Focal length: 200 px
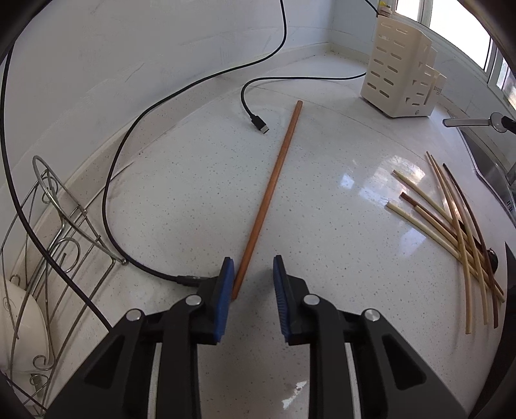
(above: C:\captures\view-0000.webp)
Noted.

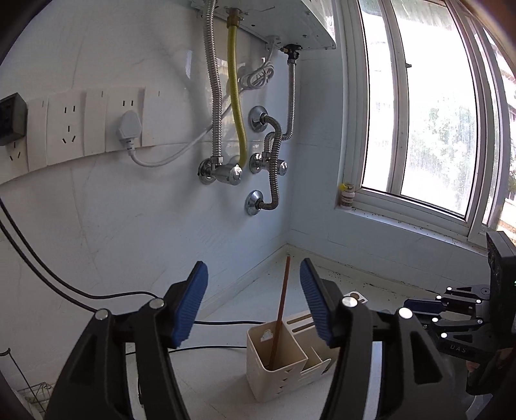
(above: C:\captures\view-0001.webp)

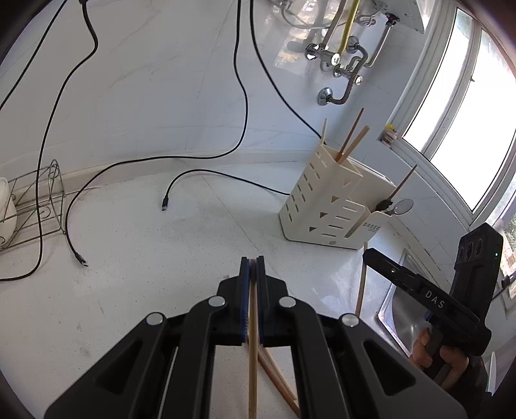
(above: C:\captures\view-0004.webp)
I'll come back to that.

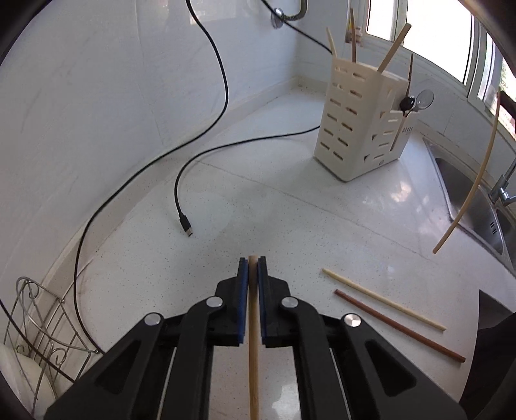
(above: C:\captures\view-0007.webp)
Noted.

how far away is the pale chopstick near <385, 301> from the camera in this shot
16.3 centimetres
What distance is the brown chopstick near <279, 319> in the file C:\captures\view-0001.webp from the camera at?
25.4 centimetres
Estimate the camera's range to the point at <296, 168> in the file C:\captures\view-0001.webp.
63.6 centimetres
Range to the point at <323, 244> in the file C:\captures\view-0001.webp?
64.9 centimetres
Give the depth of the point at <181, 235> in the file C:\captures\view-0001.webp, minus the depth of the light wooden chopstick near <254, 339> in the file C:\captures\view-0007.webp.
23.7 centimetres
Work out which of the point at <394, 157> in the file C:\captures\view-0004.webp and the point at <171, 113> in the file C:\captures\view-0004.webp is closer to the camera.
the point at <171, 113> in the file C:\captures\view-0004.webp
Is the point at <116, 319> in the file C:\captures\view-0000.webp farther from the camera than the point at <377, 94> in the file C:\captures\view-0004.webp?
no
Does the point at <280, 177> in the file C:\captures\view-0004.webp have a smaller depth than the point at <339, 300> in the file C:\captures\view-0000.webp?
no
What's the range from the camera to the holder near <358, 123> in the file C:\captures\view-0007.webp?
19.9 centimetres
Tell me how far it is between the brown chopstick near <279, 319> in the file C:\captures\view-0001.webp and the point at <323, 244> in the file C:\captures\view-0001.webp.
44.6 centimetres
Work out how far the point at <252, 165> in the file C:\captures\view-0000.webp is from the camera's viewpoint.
17.7 centimetres
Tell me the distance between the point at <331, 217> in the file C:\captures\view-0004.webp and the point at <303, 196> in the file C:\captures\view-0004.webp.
6.0 centimetres
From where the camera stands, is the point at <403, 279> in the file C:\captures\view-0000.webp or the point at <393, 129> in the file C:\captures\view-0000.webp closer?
the point at <403, 279> in the file C:\captures\view-0000.webp
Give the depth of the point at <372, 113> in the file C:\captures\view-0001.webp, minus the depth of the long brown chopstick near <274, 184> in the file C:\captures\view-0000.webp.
33.9 centimetres
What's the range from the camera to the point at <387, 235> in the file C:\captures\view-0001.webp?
50.0 centimetres
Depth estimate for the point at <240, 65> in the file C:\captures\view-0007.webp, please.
31.3 centimetres
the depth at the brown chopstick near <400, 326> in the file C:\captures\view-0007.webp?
14.2 centimetres
